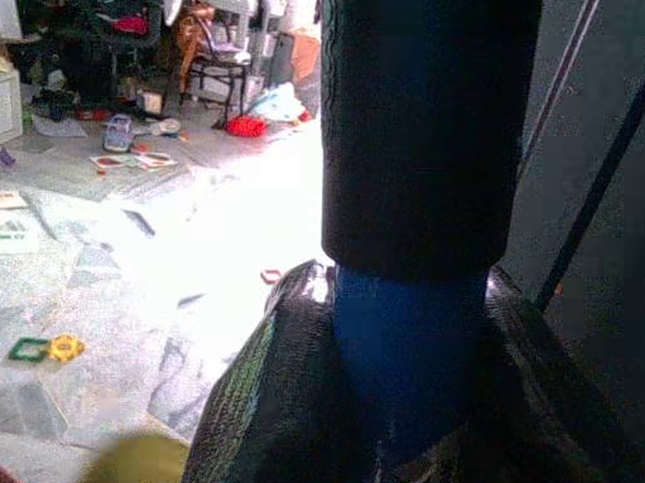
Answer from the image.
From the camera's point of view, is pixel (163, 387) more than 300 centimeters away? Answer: nope
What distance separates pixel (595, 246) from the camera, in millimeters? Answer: It's about 405 millimeters away.
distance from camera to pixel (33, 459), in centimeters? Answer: 95.5 centimeters, roughly.
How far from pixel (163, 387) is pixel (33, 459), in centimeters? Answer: I get 27.9 centimeters.
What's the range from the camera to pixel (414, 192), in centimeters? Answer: I'd say 5.7 centimeters.
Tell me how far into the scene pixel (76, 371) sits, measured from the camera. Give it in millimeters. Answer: That's 1161 millimeters.
